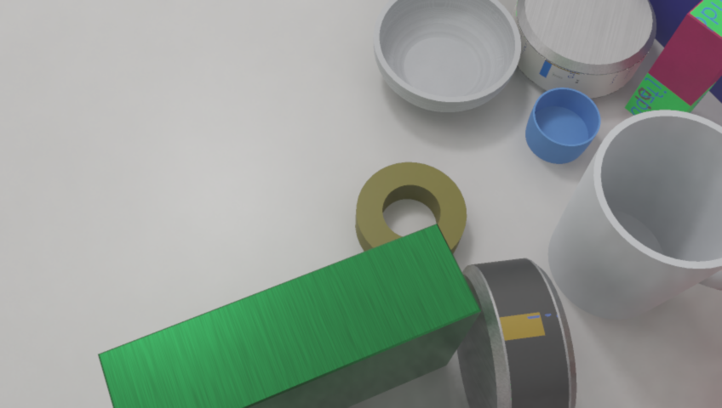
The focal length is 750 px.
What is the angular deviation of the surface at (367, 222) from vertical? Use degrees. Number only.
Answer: 90
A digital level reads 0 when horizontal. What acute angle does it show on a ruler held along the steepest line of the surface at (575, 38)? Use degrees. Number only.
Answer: 0
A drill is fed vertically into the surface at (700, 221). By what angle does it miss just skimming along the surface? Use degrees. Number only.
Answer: 3
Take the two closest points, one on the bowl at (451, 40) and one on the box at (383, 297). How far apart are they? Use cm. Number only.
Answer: 10.6
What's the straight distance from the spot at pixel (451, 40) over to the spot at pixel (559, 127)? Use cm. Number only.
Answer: 8.9
